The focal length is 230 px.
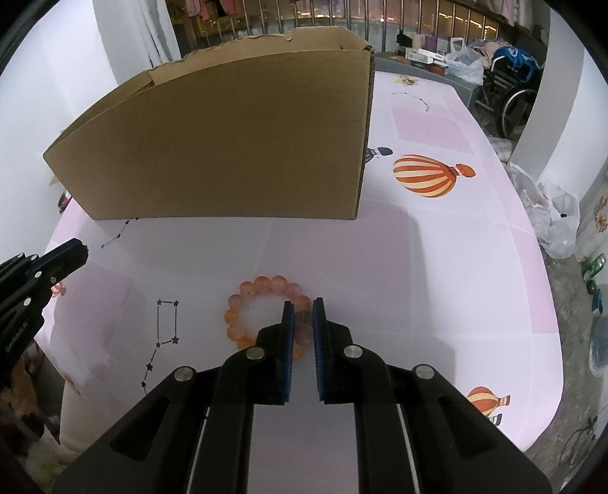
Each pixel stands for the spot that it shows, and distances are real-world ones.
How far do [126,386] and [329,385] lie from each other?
144 millimetres

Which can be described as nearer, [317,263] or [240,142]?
[240,142]

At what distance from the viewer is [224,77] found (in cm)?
7.6

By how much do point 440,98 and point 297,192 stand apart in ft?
1.159

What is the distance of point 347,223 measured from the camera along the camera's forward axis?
158 mm

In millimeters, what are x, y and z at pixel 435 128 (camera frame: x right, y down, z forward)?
(166, -152, 224)

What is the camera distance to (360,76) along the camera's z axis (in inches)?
2.89

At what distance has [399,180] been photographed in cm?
17.6

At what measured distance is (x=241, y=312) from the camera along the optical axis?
129mm

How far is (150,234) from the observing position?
0.173 metres

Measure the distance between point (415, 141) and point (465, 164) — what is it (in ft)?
0.193

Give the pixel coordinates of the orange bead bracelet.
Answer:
(262, 285)

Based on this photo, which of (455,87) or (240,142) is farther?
(455,87)

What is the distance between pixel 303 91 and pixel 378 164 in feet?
0.413

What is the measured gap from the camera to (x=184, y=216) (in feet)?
0.576

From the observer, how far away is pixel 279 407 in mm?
101

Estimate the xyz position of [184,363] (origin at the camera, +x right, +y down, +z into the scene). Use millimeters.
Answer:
(-70, 66, 116)

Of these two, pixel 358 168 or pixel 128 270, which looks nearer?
pixel 358 168
